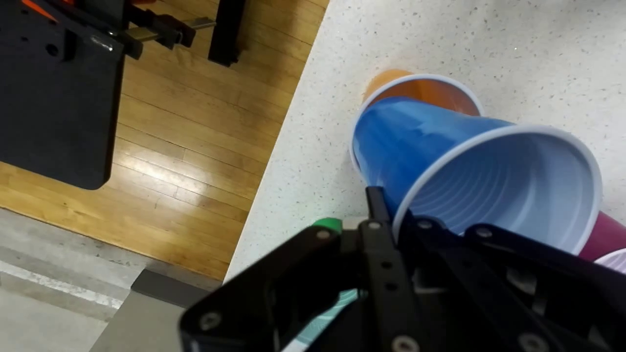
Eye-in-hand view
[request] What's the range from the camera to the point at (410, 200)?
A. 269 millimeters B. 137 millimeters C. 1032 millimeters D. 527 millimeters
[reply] B
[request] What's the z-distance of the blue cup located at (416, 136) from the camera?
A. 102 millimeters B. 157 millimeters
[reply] B
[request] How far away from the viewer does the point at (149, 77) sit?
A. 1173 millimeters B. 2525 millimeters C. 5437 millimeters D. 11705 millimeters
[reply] A
